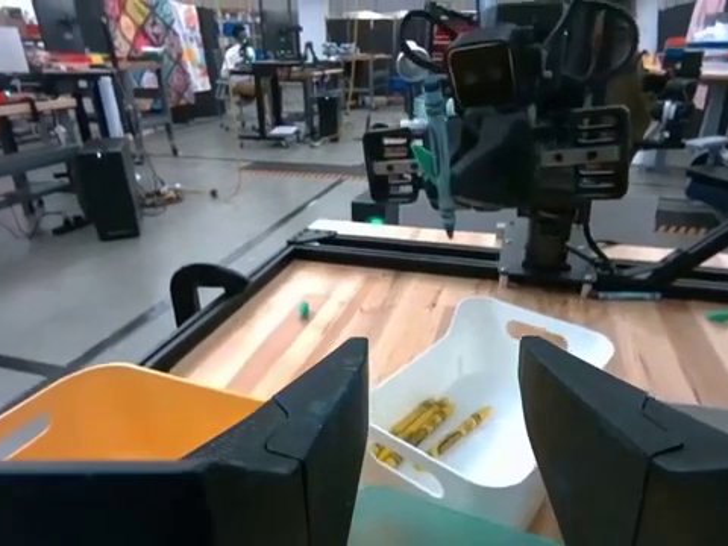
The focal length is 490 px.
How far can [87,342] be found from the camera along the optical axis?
2188mm

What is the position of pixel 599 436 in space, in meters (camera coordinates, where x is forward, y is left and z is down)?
(0.069, -0.035, 0.024)

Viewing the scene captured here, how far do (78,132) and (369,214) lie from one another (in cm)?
286.9

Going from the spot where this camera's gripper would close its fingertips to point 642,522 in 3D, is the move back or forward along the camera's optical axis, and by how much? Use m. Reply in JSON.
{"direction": "back", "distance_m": 0.049}

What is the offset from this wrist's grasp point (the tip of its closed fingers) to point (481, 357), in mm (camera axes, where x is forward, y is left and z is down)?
(339, -90, 58)

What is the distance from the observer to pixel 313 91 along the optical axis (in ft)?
18.171

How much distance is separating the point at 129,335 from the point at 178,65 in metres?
4.001

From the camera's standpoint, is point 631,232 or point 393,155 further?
point 631,232

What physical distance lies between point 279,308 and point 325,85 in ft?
18.206

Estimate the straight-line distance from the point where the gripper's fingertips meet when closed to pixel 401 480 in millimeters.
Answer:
190

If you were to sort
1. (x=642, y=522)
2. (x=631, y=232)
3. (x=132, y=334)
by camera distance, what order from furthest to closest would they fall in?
(x=132, y=334) → (x=631, y=232) → (x=642, y=522)

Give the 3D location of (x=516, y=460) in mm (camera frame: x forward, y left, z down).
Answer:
(372, -119, 146)

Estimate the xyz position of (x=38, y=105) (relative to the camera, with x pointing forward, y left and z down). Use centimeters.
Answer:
(322.7, 202.6, -104.9)

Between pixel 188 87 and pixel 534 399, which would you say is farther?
pixel 188 87

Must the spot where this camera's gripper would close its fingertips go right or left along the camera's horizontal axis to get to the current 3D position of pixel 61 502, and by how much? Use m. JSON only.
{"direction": "left", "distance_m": 0.040}

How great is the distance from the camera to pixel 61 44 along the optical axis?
3751 mm

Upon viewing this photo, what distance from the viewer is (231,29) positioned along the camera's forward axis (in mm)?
5321

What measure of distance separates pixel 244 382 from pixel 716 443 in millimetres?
462

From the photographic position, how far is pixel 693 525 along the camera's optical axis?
50 mm

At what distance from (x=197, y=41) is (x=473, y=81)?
5.875 m

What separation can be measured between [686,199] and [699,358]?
8.212ft

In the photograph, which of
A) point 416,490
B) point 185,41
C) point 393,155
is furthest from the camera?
point 185,41

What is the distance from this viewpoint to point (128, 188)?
329.3 cm

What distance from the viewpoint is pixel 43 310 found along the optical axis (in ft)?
8.113

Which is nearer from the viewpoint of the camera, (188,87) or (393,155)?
(393,155)

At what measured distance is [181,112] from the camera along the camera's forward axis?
5.560 meters

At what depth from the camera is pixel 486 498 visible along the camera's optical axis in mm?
260
